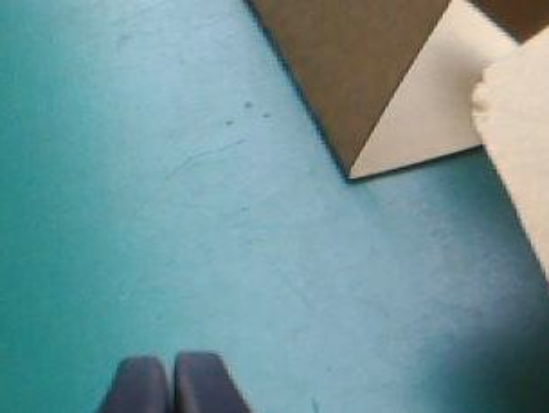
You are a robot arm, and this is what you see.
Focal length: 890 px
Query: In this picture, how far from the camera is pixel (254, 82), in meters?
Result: Roughly 0.373 meters from the viewpoint.
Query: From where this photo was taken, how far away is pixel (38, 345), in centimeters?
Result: 28.5 centimeters from the camera.
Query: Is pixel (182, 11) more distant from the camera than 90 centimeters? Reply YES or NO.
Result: NO.
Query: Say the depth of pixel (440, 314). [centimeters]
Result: It's roughly 30.2 centimeters from the lens.
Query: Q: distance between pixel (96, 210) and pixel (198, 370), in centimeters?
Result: Around 22.2 centimeters.
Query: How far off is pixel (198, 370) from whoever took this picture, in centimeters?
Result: It's about 11.0 centimeters away.
